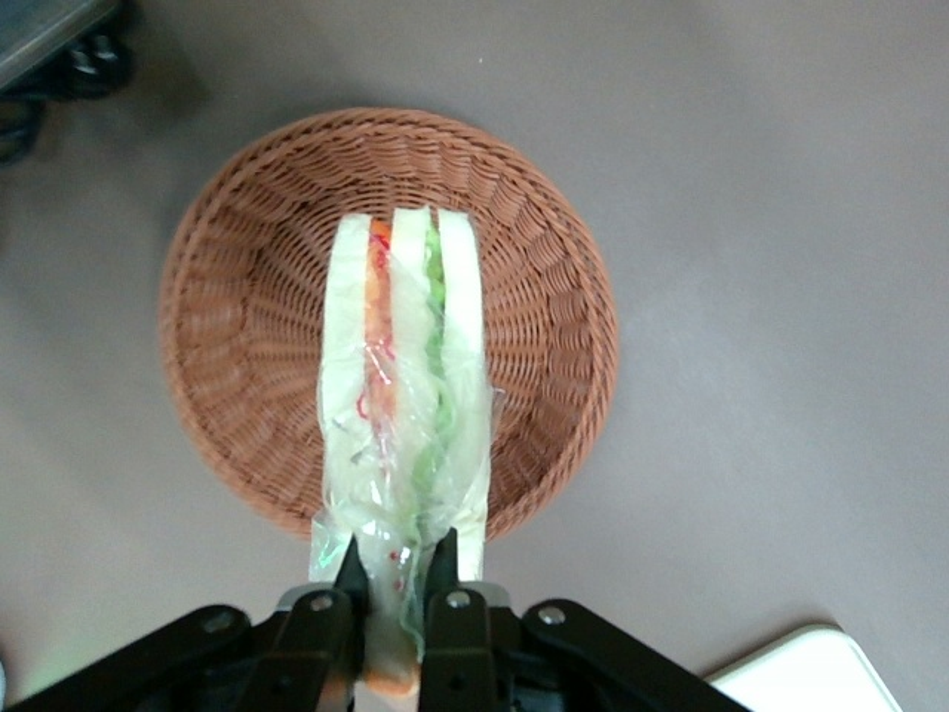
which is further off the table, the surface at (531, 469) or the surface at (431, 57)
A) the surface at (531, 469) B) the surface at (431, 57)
A)
